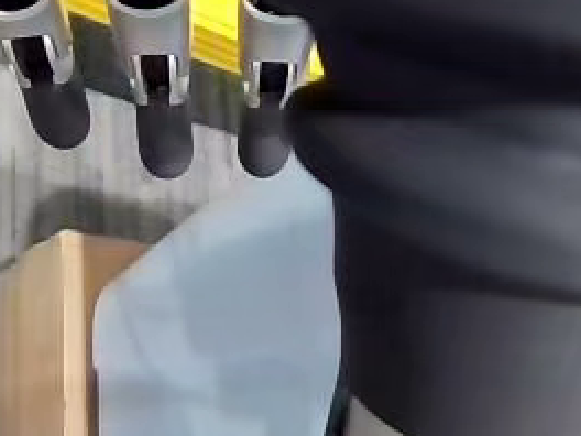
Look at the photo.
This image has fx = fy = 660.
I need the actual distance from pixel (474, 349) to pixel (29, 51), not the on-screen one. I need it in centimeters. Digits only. 12.2
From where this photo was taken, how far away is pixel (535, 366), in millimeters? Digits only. 65
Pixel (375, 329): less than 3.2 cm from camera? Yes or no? no
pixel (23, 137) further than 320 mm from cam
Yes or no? yes
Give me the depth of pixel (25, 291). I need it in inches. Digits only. 22.8
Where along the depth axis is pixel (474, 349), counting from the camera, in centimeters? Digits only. 6.6
